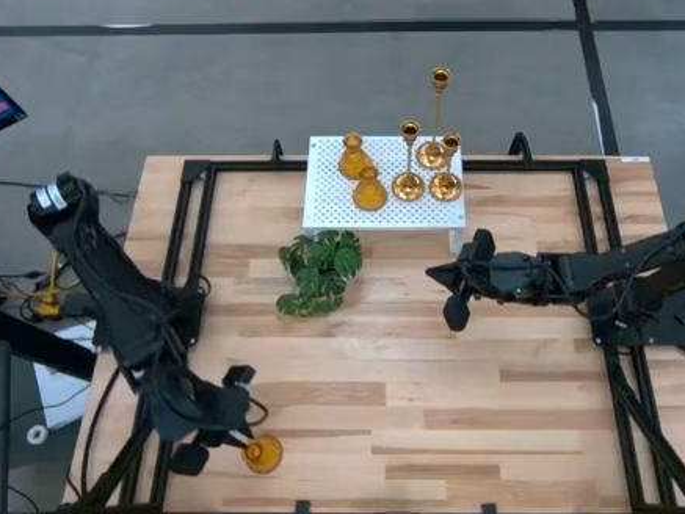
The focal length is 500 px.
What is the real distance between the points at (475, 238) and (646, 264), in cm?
27.9
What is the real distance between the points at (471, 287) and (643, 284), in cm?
30.9
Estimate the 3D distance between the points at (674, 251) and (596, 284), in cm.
11.7
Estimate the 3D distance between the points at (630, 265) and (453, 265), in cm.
28.6
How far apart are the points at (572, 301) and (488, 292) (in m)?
0.134
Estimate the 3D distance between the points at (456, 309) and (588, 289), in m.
0.203
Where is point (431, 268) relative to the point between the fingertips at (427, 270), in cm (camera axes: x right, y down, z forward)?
0.8, -0.4, -0.9
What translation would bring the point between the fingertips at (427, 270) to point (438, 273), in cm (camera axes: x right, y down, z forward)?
1.8, 0.4, -2.5
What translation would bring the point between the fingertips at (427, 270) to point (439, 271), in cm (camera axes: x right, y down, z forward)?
2.0, 0.1, -2.4
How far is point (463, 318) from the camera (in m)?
0.823
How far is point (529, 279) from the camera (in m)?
0.728
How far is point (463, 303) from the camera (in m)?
0.819
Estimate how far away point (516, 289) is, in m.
0.743
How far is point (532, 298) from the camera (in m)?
0.797
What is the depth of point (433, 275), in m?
0.906
